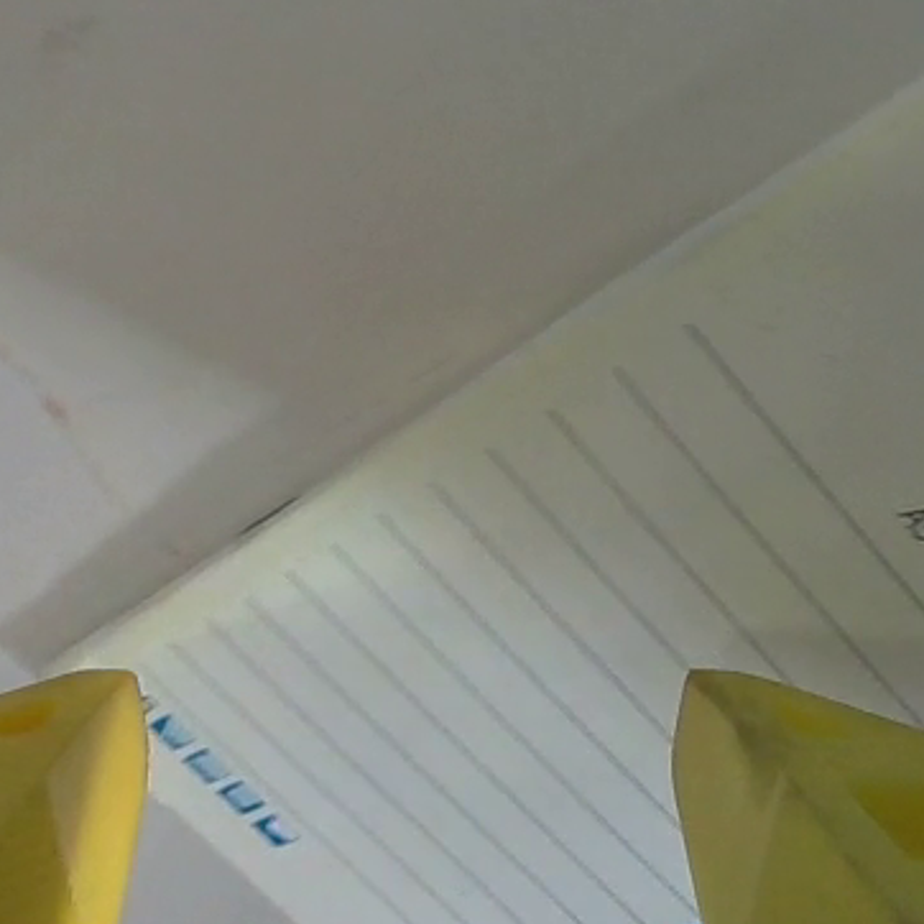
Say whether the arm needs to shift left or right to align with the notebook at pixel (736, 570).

Right

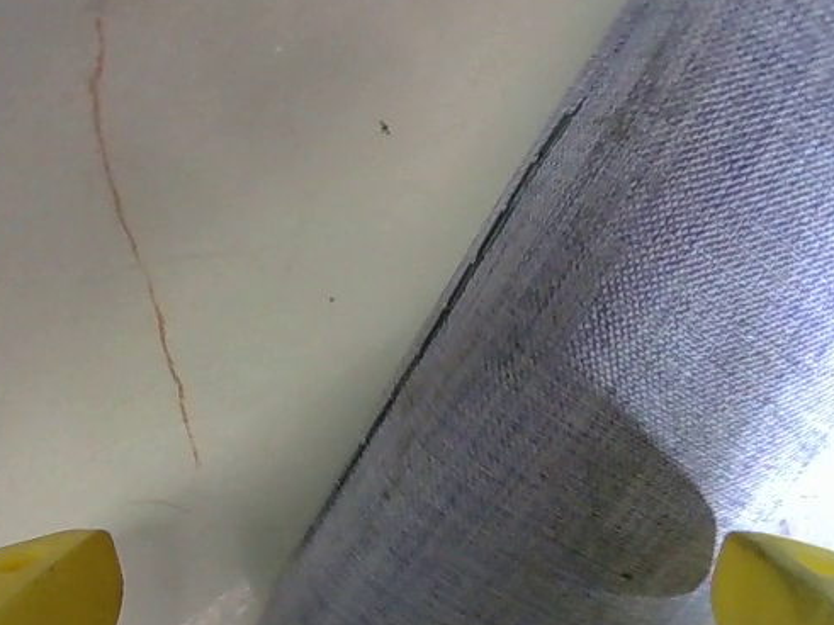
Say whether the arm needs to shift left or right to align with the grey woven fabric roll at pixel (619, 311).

Right

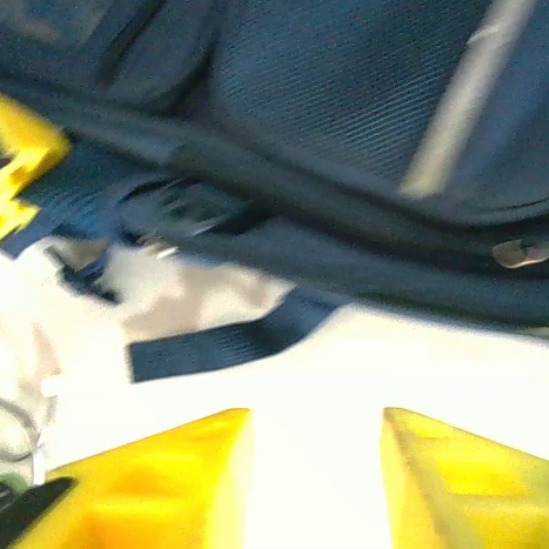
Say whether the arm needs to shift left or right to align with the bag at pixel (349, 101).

Right

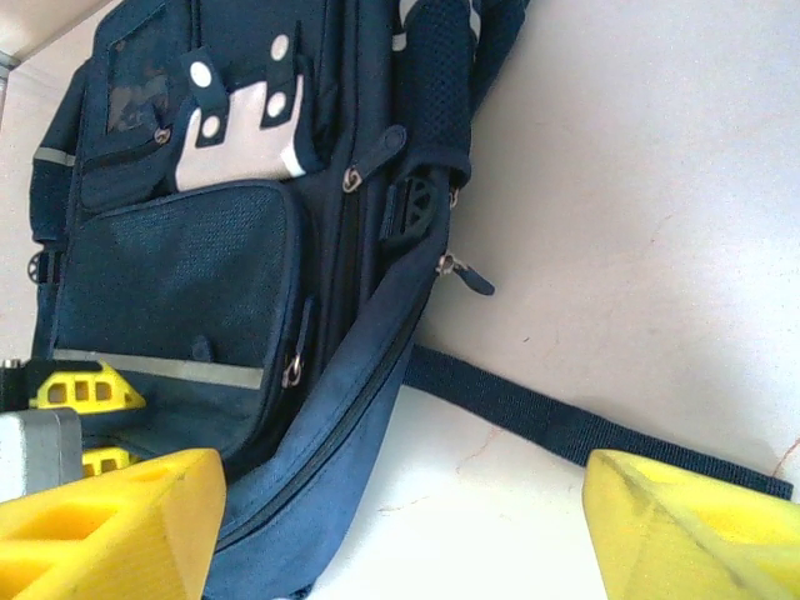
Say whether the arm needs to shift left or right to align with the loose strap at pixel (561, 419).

Right

